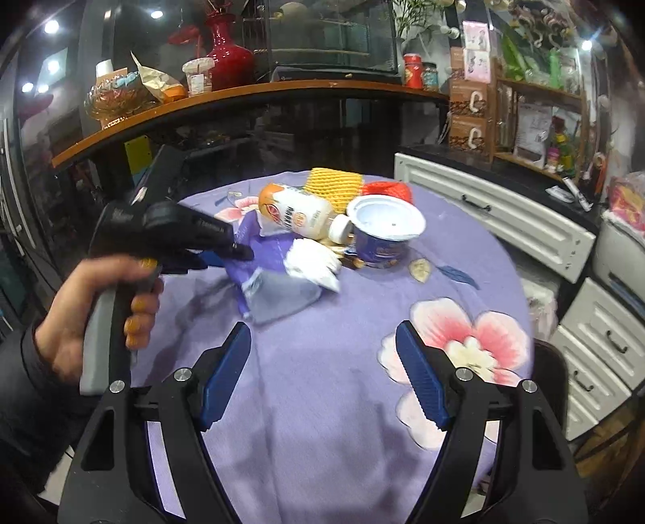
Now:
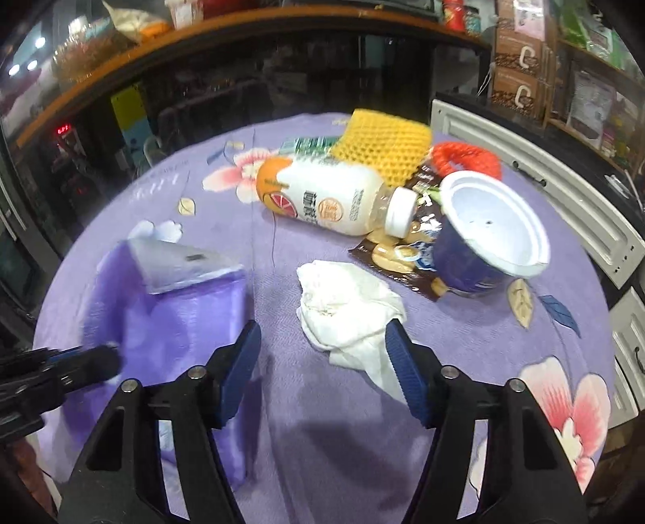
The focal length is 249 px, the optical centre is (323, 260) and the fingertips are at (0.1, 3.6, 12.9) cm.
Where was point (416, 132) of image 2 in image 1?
[353, 179]
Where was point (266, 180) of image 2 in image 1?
[266, 196]
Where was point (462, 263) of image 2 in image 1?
[364, 243]
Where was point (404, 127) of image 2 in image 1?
[345, 176]
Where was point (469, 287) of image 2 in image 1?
[373, 258]
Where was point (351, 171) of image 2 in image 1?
[314, 199]
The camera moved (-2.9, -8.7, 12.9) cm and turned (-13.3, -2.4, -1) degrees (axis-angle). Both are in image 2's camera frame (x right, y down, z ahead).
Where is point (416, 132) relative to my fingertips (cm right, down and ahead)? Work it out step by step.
Same point in image 1: (353, 179)
Lens distortion: too large to triangulate
Depth by eye ≈ 21.7 cm
Right of the camera ≈ 9.5 cm
Down from the camera ≈ -13.2 cm
From the fingertips = (right, down, depth) - fingertips = (9.5, -13.2, 21.7) - (0.1, 3.6, 12.9) = (9.4, -16.8, 8.8) cm
Between the fingers? no
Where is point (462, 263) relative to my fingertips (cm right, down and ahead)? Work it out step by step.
Same point in image 1: (364, 243)
Lens distortion: too large to triangulate
Depth by eye ≈ 14.4 cm
Right of the camera ≈ 9.1 cm
Down from the camera ≈ 0.1 cm
From the fingertips = (right, down, depth) - fingertips = (9.1, 0.1, 14.4) - (0.1, 3.6, 12.9) = (9.0, -3.5, 1.5) cm
Between the fingers? no
